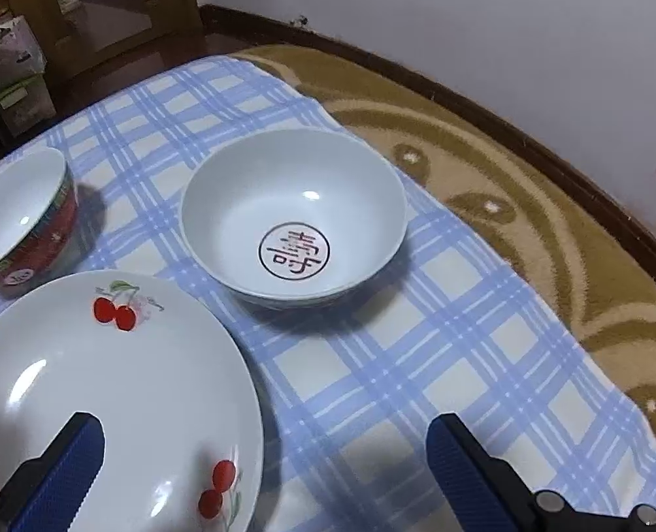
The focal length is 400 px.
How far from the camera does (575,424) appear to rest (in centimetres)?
17.3

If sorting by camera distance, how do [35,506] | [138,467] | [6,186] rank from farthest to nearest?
1. [6,186]
2. [138,467]
3. [35,506]

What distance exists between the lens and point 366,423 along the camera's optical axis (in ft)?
0.580

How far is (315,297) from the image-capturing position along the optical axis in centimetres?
16.5

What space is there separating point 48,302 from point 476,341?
0.786 feet

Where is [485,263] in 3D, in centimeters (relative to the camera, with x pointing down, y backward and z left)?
(-0.3, -23.7, -9.8)

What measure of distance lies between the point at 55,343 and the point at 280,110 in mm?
255

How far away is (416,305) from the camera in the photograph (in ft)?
0.709

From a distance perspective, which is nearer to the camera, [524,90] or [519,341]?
[519,341]

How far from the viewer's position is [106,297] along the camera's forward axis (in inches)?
7.78

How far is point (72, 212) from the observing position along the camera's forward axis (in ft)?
0.748

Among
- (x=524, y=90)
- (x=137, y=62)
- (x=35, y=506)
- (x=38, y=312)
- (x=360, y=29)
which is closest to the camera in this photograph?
(x=35, y=506)

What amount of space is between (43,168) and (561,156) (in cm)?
109.4

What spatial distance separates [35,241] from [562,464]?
1.053 feet

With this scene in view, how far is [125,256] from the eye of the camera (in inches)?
9.30

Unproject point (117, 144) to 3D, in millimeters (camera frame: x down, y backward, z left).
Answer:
(-112, -309, 180)

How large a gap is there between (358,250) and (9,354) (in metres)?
0.213

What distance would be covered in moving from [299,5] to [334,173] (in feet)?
4.701

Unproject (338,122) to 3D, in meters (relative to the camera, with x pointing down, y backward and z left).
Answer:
(-0.121, -0.325, -0.011)

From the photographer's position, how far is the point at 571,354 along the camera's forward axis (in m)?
0.202

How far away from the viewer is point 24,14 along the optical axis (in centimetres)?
110.4

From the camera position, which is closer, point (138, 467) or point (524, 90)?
point (138, 467)

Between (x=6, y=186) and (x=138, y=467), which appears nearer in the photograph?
(x=138, y=467)
